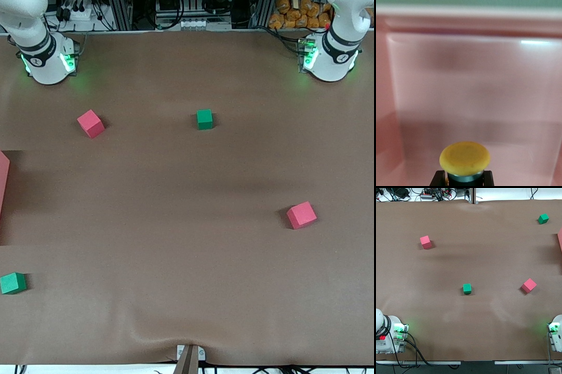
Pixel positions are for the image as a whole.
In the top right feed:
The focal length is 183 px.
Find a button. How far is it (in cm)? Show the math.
Position in the image: (464, 165)
Endpoints: (439, 158), (490, 158)
Span in pixels = 490 - 439 = 51 px
Actual span ≈ 4.0 cm
Distance from the camera = focal length × actual span / span in pixels = 183 × 4.0 / 51 = 14.4 cm
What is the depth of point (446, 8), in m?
0.189
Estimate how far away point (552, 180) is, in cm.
25.0
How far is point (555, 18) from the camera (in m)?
0.112
